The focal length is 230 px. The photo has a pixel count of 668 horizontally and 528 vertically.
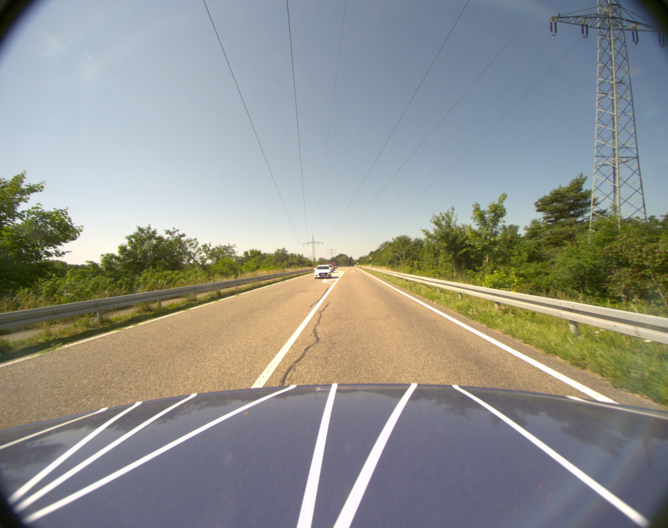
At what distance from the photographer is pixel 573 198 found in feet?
101

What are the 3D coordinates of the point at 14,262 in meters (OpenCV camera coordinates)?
(-14.02, -0.19, 10.24)

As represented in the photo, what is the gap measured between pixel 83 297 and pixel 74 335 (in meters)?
5.07

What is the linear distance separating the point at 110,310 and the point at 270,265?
110 feet

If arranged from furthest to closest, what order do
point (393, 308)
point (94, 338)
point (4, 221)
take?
point (4, 221), point (393, 308), point (94, 338)

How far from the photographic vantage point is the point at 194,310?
9015mm

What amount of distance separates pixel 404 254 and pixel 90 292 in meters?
38.6

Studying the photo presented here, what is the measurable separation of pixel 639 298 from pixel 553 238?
30797 millimetres

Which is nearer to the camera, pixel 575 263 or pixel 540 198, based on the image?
pixel 575 263

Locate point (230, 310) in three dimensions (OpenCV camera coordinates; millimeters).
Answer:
(-3905, 1649, 8758)

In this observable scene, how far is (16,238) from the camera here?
1002cm

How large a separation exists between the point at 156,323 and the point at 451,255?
20.7 metres

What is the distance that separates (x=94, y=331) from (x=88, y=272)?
18.0m

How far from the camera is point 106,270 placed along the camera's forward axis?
19.5 meters

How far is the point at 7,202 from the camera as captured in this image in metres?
10.1

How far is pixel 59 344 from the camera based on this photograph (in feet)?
17.0

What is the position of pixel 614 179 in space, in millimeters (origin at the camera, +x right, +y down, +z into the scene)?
(30673, -9547, 25754)

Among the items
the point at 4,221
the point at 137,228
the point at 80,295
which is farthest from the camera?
the point at 137,228

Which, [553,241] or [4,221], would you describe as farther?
[553,241]

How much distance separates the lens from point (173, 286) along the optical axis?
558 inches

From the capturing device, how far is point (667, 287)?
8.30m

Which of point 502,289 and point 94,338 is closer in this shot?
point 94,338

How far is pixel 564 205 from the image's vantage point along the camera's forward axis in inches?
1240
